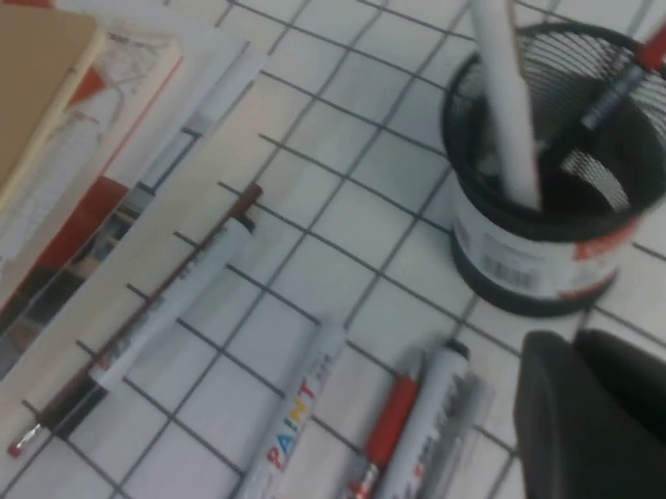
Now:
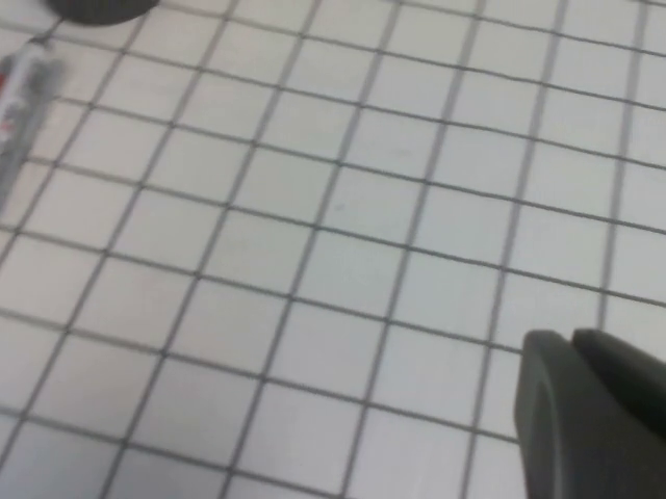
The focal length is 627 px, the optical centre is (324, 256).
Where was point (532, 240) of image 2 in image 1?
out of view
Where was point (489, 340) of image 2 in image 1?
out of view
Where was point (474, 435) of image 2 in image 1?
out of view
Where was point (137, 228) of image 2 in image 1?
out of view
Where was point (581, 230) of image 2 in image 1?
out of view
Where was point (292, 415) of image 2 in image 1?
out of view
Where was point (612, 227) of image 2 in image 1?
out of view
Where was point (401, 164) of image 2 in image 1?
out of view
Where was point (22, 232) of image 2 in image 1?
out of view
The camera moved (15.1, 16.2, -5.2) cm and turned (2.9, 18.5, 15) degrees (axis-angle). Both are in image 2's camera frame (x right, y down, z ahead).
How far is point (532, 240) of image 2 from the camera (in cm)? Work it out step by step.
Match in image 1: out of view, so can't triangulate
Depth ≈ 31.5 cm
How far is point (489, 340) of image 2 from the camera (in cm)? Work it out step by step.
Match in image 1: out of view, so can't triangulate
Depth ≈ 29.1 cm
